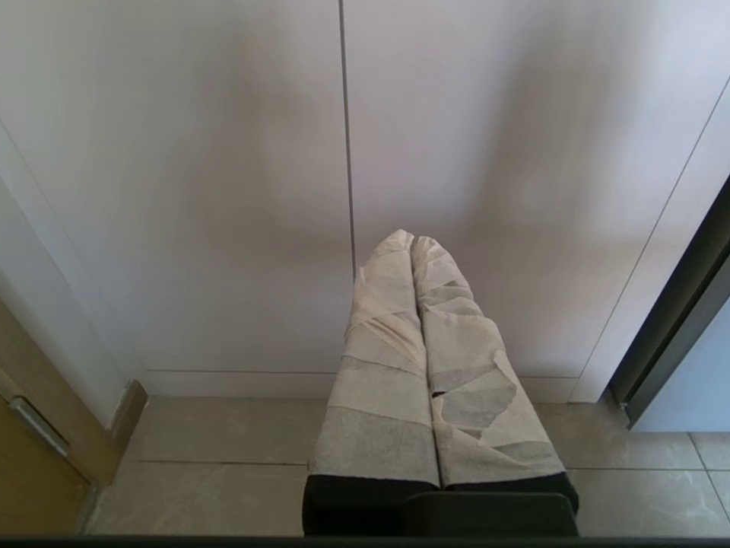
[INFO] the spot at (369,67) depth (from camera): 59.5cm.
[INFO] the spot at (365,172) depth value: 69.9cm.
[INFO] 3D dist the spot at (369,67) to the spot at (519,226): 33.2cm.
